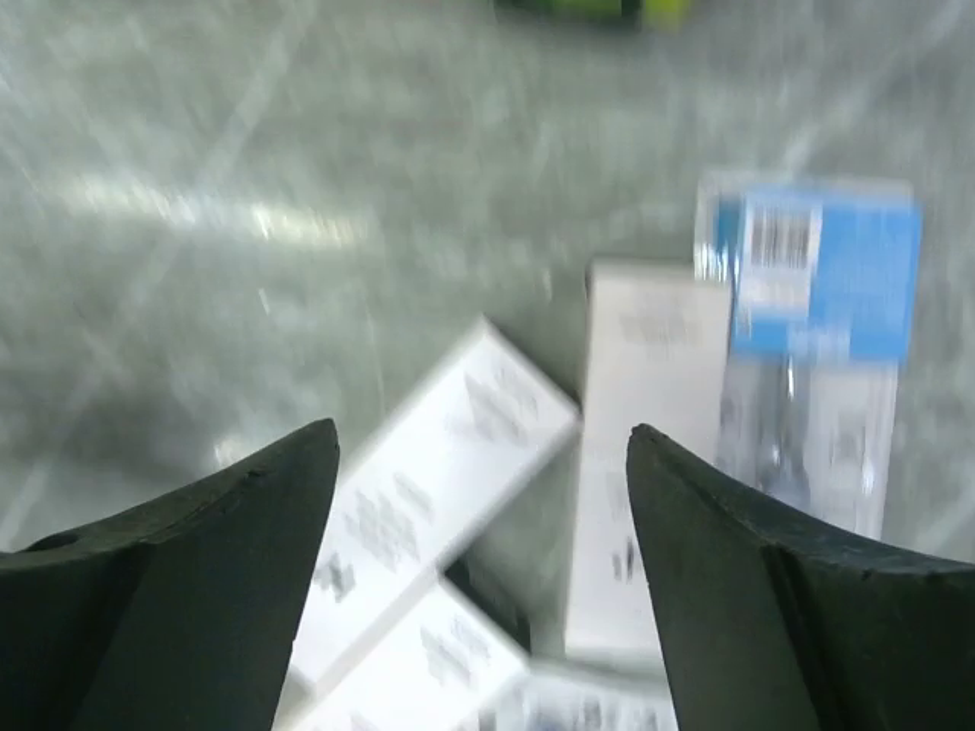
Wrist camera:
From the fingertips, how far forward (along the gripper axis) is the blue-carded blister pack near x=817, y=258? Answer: About 0.119 m, forward only.
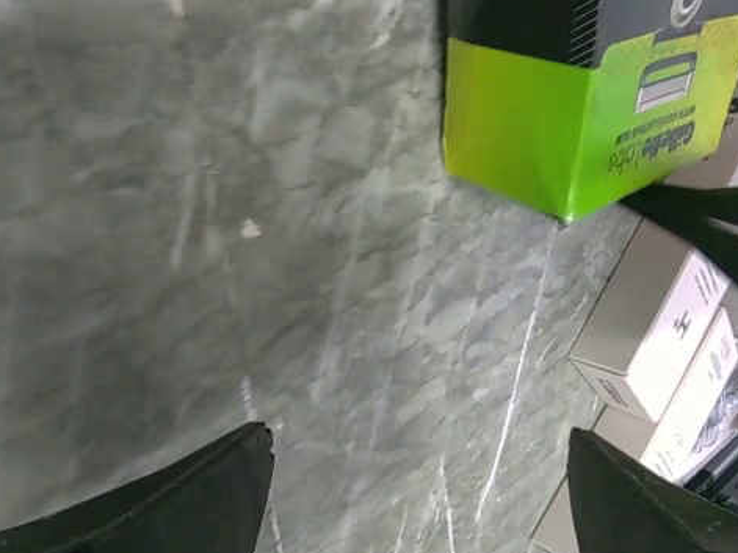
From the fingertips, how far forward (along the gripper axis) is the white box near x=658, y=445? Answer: About 0.097 m, forward only.
